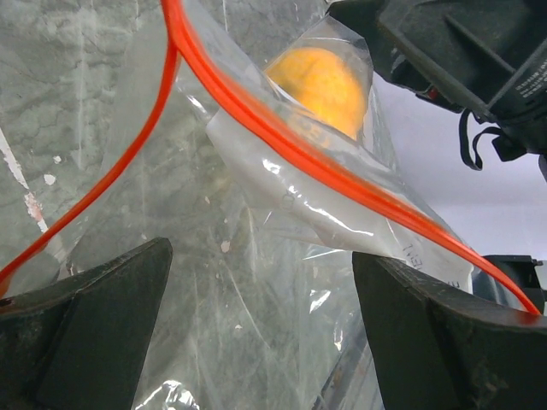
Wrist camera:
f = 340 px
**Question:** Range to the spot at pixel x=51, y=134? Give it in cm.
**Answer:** 12.8 centimeters

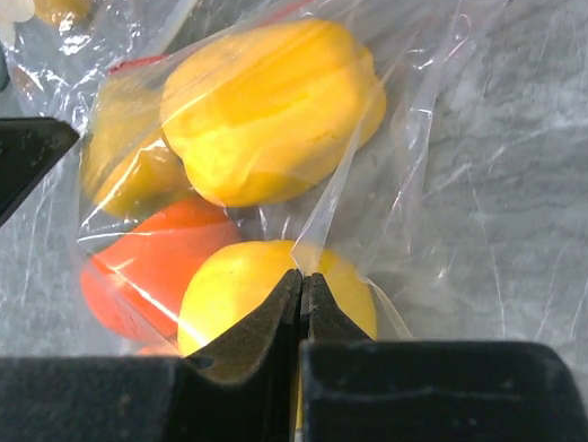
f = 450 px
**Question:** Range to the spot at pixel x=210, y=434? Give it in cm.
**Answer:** 4.0 centimeters

